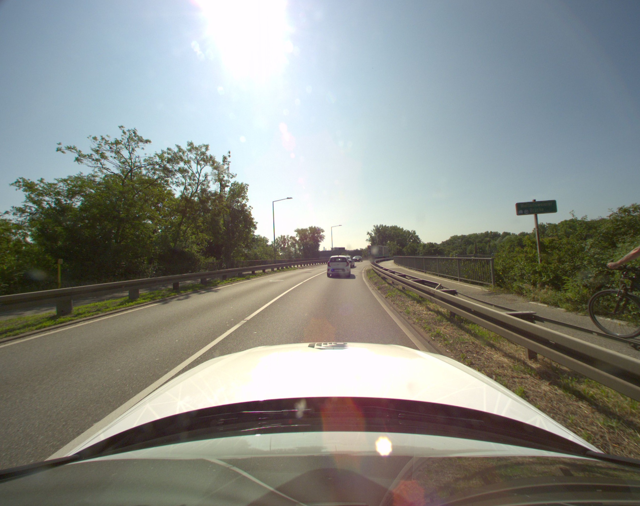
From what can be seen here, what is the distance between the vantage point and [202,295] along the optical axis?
9249 mm

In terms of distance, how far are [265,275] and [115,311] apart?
11574 mm

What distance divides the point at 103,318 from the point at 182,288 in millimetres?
4385

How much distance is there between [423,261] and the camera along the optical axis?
15240 mm

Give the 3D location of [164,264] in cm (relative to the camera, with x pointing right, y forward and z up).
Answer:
(-1026, 1536, -80)

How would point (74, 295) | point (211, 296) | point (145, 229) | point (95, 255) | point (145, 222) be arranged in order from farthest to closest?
point (145, 222), point (145, 229), point (95, 255), point (211, 296), point (74, 295)

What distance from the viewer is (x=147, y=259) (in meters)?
15.4

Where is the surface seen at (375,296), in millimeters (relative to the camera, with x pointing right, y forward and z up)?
(1792, 8393, -1537)

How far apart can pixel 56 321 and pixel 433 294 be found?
27.1 feet

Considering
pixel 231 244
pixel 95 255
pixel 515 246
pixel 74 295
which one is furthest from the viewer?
pixel 231 244

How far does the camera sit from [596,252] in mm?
5333

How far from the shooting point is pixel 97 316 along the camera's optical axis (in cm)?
594

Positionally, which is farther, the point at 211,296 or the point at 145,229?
the point at 145,229

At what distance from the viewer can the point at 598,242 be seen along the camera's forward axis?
543 cm

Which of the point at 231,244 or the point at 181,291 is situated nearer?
the point at 181,291

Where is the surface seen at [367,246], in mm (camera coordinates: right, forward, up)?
(9754, 54088, 1148)

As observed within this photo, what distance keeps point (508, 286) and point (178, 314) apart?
30.6 ft

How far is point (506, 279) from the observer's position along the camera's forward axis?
294 inches

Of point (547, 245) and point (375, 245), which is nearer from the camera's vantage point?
point (547, 245)

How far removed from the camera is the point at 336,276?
16170 mm

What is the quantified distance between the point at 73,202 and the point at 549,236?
818 inches

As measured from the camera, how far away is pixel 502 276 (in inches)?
293

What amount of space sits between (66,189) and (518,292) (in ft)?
62.1
